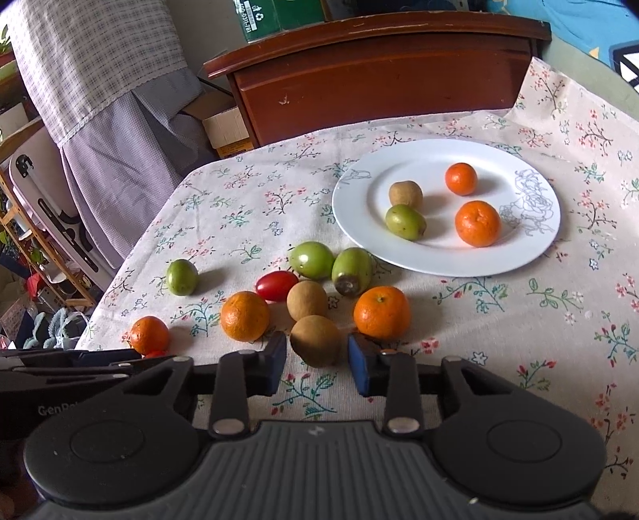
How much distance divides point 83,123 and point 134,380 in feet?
2.07

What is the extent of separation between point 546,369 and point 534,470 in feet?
0.40

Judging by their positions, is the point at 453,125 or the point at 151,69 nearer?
the point at 453,125

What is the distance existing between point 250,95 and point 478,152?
31.4cm

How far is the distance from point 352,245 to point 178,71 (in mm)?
617

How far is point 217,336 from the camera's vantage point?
0.20 metres

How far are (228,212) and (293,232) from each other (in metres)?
0.11

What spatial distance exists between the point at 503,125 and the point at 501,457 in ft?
1.33

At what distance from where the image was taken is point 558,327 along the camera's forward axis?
133 millimetres

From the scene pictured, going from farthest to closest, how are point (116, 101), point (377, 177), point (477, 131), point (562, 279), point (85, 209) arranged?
point (85, 209)
point (116, 101)
point (477, 131)
point (377, 177)
point (562, 279)

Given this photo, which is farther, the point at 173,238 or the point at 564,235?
the point at 173,238

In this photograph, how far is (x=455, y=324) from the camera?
0.526 ft

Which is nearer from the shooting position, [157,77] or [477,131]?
[477,131]

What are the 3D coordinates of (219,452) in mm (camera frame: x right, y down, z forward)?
(-19, 35, 48)

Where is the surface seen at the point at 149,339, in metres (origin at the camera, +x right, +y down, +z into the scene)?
(-0.123, 0.051, 0.191)

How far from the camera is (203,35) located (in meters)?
0.60

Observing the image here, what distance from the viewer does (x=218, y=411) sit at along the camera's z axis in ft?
0.20

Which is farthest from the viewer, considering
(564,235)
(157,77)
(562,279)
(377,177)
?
(157,77)

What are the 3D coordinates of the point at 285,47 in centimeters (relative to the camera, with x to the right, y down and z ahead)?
(-3.9, -28.3, 30.1)

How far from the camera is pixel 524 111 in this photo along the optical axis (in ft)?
0.97

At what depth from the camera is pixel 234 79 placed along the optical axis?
359mm

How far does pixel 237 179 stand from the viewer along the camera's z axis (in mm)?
389

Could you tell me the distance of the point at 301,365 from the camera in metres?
0.17
